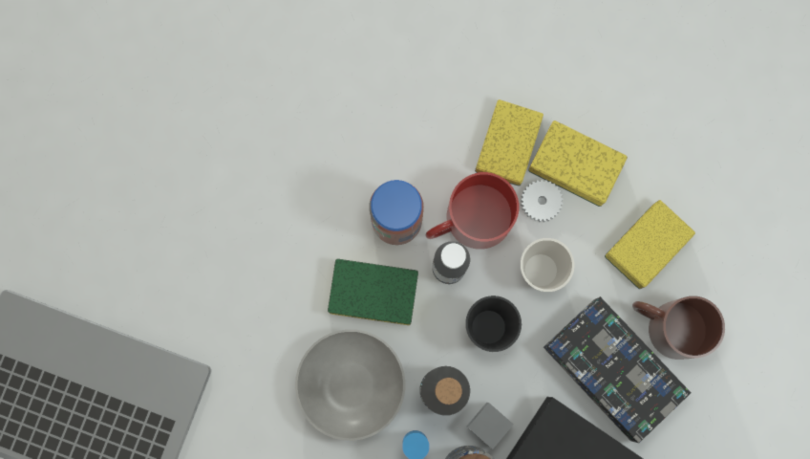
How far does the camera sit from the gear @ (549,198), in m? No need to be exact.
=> 1.6 m
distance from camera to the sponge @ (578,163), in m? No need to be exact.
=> 1.6 m
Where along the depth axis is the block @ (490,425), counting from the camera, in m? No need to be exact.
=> 1.5 m
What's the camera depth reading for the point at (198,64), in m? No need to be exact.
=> 1.6 m
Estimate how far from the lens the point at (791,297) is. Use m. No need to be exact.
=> 1.6 m
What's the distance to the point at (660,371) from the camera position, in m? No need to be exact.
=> 1.5 m
